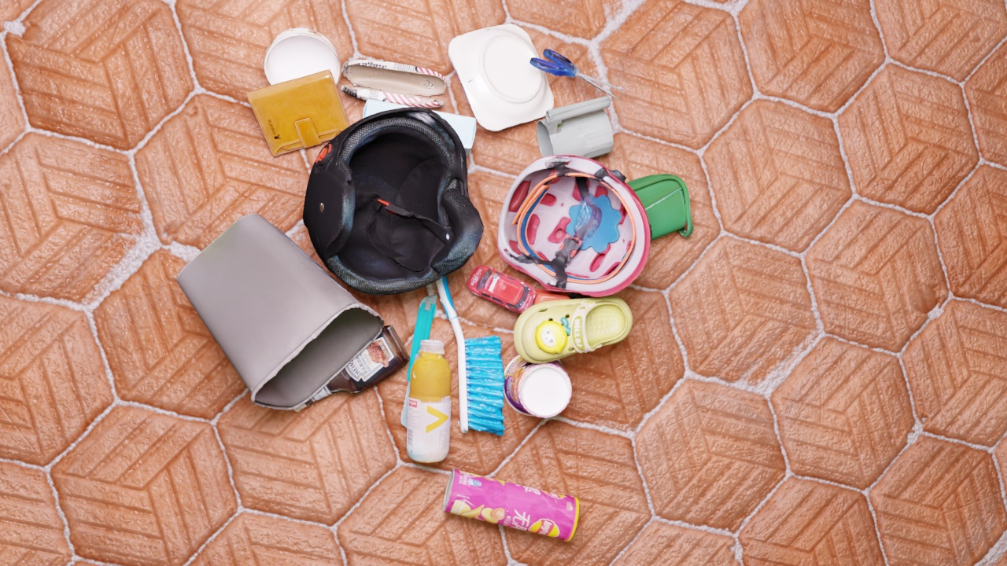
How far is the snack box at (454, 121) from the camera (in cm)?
113.7
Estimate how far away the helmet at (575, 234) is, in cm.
111.9
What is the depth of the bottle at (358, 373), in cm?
114.0
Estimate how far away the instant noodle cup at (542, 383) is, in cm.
115.2
